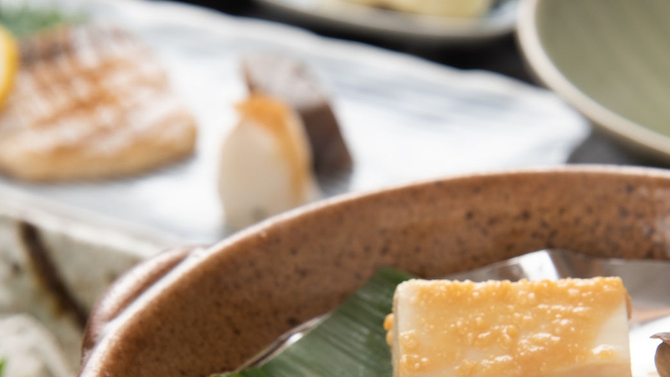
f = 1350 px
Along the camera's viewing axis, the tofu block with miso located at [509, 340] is 24.0 cm out.
